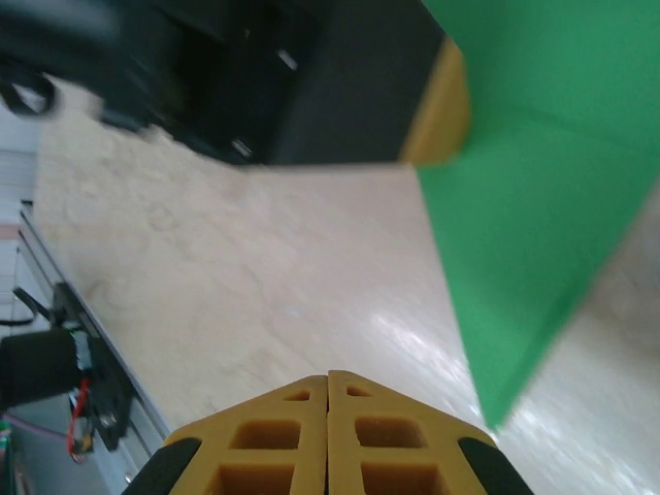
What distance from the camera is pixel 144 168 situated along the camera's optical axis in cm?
31.2

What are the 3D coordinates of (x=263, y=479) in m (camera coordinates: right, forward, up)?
(-0.010, 0.060, -0.035)

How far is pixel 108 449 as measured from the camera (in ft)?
1.18

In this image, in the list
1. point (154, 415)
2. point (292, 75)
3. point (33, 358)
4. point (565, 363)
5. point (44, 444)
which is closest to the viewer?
point (292, 75)

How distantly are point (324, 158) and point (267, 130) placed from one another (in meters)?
0.02

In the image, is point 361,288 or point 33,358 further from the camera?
point 33,358

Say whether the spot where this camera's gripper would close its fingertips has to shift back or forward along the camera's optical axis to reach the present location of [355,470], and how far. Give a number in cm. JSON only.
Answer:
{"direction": "back", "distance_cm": 3.8}

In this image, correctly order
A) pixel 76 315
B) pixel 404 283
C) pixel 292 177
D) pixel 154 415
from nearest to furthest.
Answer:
1. pixel 404 283
2. pixel 292 177
3. pixel 154 415
4. pixel 76 315

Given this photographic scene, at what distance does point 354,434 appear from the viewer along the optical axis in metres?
0.07

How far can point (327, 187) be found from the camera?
0.19m

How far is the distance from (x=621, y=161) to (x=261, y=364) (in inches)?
7.22

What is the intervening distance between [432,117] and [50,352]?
390 millimetres

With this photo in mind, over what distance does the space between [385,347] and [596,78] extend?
0.381 ft

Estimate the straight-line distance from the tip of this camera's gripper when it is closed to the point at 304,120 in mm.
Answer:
66

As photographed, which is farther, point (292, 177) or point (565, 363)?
point (292, 177)

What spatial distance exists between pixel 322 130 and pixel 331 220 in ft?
0.27

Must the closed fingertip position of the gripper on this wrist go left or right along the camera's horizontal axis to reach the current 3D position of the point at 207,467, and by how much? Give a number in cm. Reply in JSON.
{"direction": "left", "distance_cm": 1.8}

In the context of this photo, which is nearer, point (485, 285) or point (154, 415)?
point (485, 285)

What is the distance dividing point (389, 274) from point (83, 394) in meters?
0.35

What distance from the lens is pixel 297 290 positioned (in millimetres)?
201

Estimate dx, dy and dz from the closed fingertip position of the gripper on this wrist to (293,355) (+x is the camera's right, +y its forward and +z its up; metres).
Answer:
(-0.018, 0.110, -0.021)

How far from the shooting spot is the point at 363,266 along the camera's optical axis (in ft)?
0.57

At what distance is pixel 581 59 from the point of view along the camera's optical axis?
0.388 feet

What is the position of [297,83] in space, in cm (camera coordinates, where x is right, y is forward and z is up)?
(-0.8, 10.1, 4.1)

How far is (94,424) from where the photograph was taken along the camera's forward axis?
0.37 meters

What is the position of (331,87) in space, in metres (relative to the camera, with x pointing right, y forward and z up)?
(0.001, 0.101, 0.039)

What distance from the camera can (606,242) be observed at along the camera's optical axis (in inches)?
4.53
